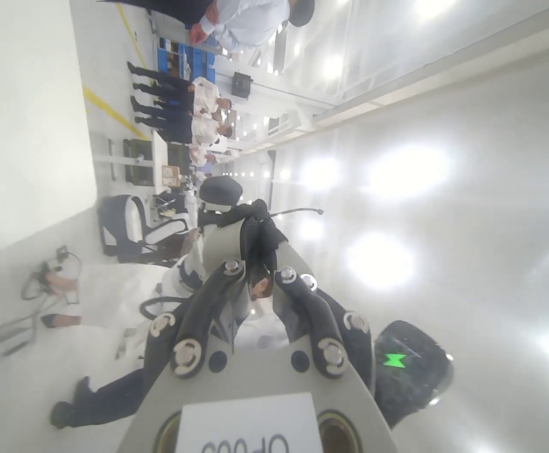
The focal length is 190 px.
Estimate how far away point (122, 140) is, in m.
2.70
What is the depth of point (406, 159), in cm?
399.4
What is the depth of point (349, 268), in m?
4.71
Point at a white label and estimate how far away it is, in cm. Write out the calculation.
Location: (281, 424)
Opposite edges: (180, 422), (316, 422)
Size in the image = 316 − 180 = 136 px
True size ≈ 3.5 cm
Distance from the camera = focal length × true size / size in the image = 190 × 3.5 / 136 = 4.9 cm
